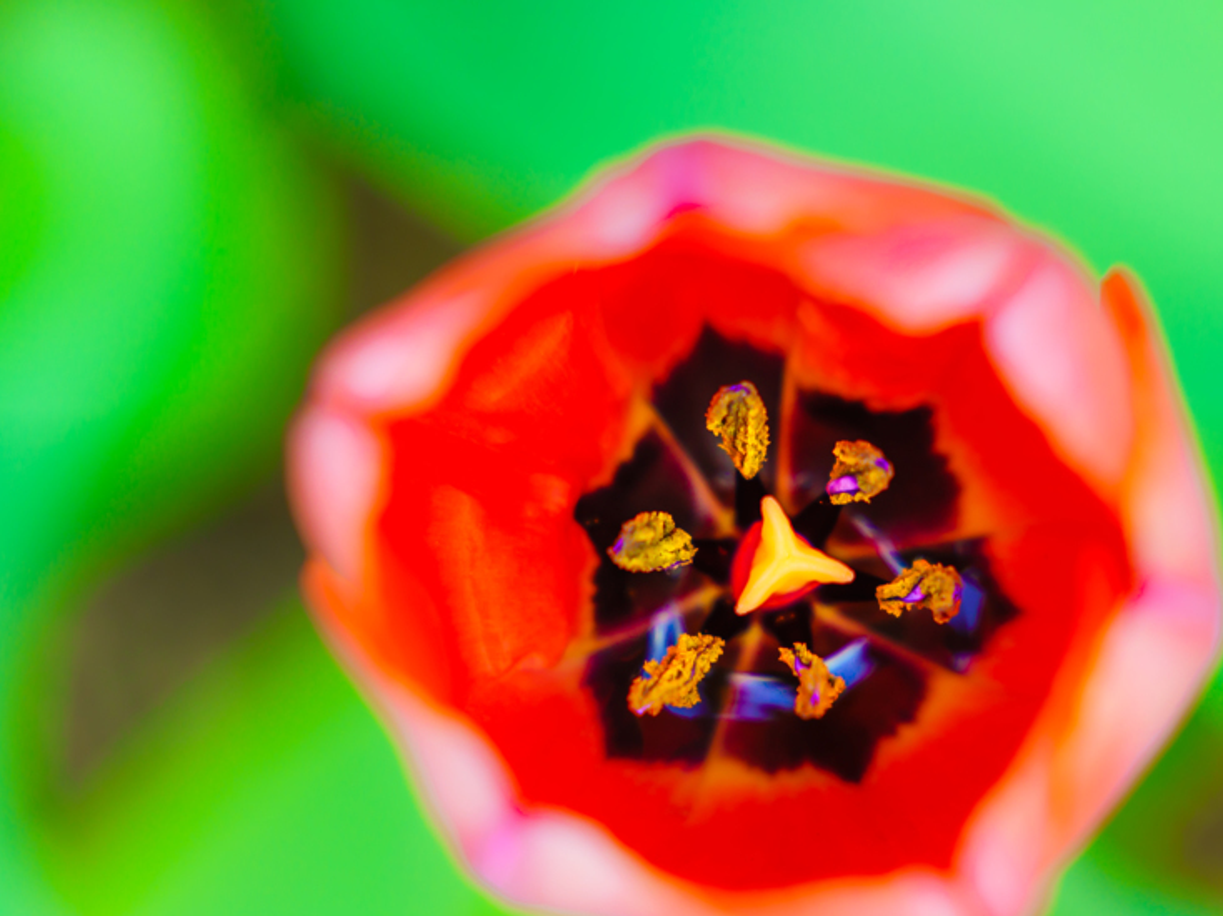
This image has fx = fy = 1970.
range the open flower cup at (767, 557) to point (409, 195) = 3.5 centimeters.
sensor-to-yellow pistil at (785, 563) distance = 11.8 centimeters.
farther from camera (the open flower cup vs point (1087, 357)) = The open flower cup.
